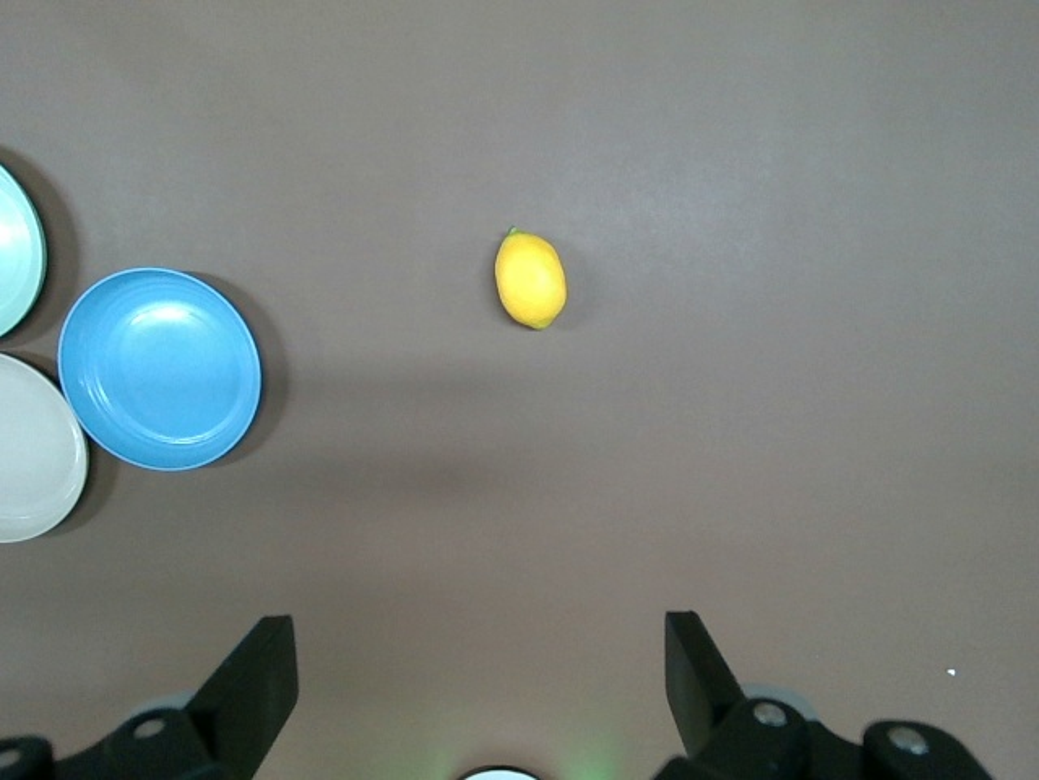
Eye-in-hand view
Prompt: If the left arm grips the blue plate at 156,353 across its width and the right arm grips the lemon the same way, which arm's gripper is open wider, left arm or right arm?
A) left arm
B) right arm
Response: A

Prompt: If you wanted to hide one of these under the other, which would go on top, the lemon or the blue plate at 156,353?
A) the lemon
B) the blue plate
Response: B

